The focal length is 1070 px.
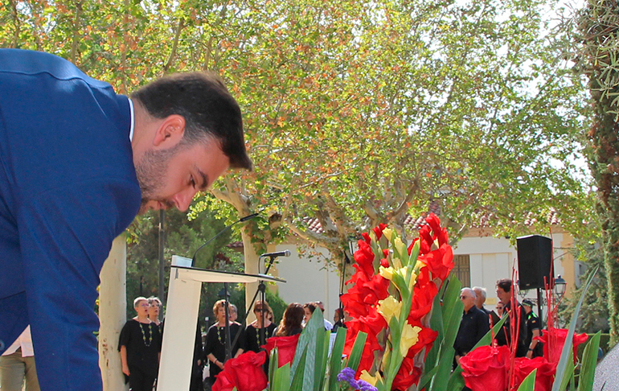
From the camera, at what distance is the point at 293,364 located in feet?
8.09

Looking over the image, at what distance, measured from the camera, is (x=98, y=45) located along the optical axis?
1488cm

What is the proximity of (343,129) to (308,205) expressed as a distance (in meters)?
2.65

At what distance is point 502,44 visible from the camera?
24.0 m

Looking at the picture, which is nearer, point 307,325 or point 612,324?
point 307,325

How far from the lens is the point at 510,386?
242 cm

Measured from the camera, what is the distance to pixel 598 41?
7.03 metres

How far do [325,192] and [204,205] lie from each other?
7.83 metres

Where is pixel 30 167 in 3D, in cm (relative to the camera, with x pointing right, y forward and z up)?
(-54, 208, 5)

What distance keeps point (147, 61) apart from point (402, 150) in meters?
9.38

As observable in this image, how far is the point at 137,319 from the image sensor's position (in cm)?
1301

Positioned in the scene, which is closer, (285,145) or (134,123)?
(134,123)

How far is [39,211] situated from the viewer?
2.03 metres

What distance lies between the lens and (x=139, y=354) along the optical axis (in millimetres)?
12866

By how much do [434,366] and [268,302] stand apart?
86.7 ft

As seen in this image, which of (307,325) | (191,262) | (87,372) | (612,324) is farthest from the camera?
(612,324)

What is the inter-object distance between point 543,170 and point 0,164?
23244 mm

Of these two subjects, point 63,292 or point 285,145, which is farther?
point 285,145

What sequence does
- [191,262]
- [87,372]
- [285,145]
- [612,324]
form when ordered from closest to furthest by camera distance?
[87,372]
[191,262]
[612,324]
[285,145]

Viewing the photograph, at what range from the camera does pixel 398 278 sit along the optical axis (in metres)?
2.65

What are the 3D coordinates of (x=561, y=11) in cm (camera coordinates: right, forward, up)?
(152, 650, 110)

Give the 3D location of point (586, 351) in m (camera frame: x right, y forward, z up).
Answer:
(0.59, 2.27, -0.33)

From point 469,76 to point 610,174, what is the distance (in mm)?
12462
